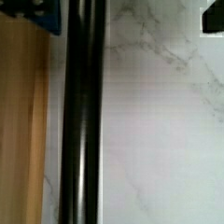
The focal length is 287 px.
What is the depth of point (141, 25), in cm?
24.1
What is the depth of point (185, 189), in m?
0.23
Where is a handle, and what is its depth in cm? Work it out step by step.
Location: (81, 116)
Edge pixels: (63, 111), (99, 112)
Size in the image = √((99 − 63)² + (112 − 111)²) = 36 px
Physical size ≈ 2.0 cm
Distance = focal length × physical size ÷ size in the image = 287 × 2.0 ÷ 36 = 15.9 cm
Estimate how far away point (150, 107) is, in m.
0.23
